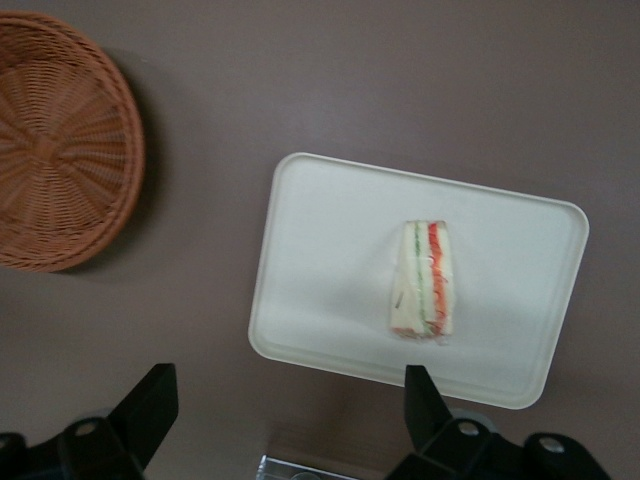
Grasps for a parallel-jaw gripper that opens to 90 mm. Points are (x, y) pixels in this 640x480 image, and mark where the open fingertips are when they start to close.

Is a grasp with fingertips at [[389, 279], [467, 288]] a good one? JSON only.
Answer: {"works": true}

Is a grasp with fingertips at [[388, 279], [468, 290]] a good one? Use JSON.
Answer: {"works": true}

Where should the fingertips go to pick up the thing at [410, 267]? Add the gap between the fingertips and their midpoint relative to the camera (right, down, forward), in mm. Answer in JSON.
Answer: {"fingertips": [[388, 280], [468, 289]], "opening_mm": 89, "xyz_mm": [118, 44, 433]}

